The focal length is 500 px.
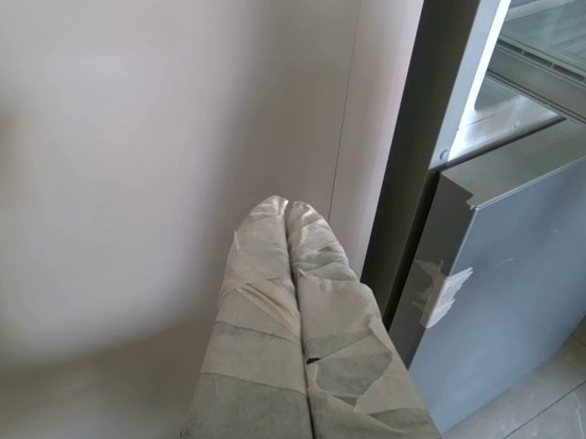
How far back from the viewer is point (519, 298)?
2.430 feet

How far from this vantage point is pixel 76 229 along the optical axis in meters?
0.304

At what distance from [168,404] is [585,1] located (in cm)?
64.5

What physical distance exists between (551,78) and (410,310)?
292 mm

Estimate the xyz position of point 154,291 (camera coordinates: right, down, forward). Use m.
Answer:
(-0.111, 0.058, 0.386)

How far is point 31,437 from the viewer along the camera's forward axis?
384 mm

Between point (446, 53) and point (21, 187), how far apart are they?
1.166 feet

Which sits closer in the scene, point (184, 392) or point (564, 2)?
point (184, 392)

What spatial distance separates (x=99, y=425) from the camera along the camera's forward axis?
0.440 meters

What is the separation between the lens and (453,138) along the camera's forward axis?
1.681 ft

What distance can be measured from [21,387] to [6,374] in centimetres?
2.2

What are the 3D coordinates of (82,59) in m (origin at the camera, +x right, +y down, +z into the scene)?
(-0.109, -0.082, 0.251)

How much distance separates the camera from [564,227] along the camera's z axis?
656 millimetres

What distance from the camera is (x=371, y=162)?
48.7 cm

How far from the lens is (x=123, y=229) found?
330 mm

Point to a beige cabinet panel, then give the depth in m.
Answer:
[17,194], 0.264 m

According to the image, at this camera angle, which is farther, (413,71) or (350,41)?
(413,71)

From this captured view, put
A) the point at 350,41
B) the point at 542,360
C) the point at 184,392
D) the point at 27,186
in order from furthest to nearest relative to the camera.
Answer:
the point at 542,360, the point at 184,392, the point at 350,41, the point at 27,186
